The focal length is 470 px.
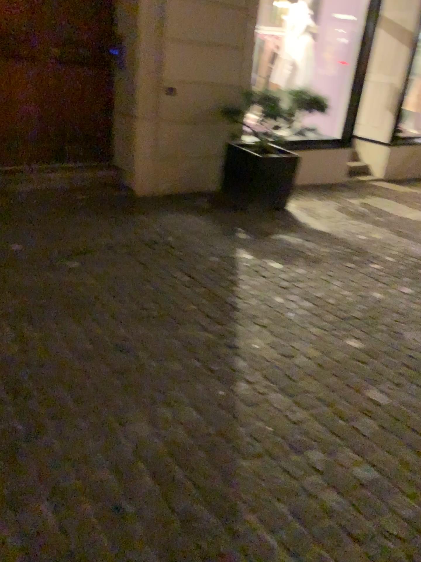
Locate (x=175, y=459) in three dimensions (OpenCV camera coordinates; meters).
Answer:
(-0.12, 0.66, 1.68)

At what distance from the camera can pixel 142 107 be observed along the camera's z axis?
4.71 m

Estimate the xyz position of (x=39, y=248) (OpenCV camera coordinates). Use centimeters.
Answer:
(-129, -20, 354)

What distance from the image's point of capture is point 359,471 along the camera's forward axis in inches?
66.9

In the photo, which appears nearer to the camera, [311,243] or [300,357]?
[300,357]

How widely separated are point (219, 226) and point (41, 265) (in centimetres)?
184

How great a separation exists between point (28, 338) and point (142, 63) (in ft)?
10.6

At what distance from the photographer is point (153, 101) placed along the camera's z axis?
476 cm

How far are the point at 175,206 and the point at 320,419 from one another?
11.2 feet

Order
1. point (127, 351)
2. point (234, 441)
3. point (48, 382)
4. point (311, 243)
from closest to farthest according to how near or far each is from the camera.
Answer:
1. point (234, 441)
2. point (48, 382)
3. point (127, 351)
4. point (311, 243)

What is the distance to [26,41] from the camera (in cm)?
444

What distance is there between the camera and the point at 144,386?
207cm

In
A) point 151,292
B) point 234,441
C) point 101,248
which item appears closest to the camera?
point 234,441

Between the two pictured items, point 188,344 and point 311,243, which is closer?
point 188,344

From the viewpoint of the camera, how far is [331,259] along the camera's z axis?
396 centimetres

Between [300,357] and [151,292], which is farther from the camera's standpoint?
[151,292]

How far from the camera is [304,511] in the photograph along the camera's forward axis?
1.51 metres

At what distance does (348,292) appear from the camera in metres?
3.31

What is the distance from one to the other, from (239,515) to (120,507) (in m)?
0.38

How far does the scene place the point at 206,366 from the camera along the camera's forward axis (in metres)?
2.26

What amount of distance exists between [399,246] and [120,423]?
3606 millimetres

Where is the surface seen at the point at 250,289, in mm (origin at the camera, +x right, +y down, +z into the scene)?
(274, 101, 3180)

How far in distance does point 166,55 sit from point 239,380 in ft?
12.1
